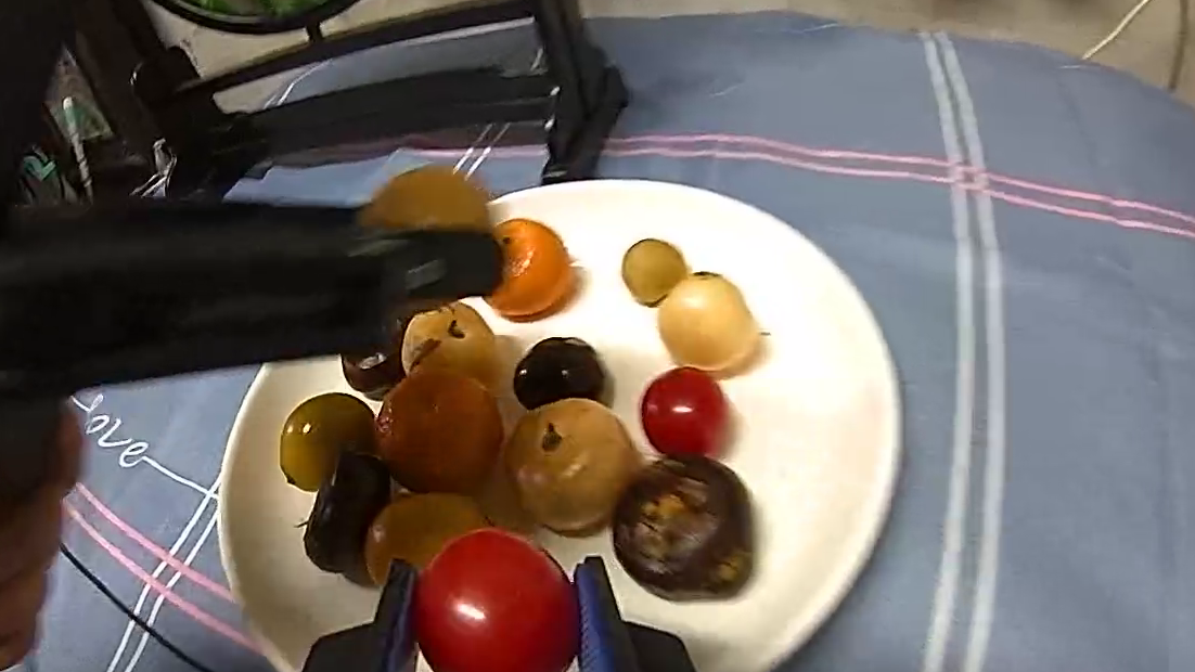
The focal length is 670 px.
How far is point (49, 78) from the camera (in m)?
0.08
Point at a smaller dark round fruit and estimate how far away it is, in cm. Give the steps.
Position in the image: (554, 370)
Endpoints: (513, 377), (603, 365)
Size in pixels = √((603 - 513)² + (377 - 365)²) = 91 px
Actual size ≈ 3.4 cm
Distance = focal length × actual size / size in pixels = 670 × 3.4 / 91 = 25.0 cm
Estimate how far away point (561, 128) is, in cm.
34.3
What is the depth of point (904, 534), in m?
0.18
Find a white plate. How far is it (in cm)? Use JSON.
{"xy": [813, 452], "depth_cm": 20.6}
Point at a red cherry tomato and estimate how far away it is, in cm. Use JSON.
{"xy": [495, 609], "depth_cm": 11.8}
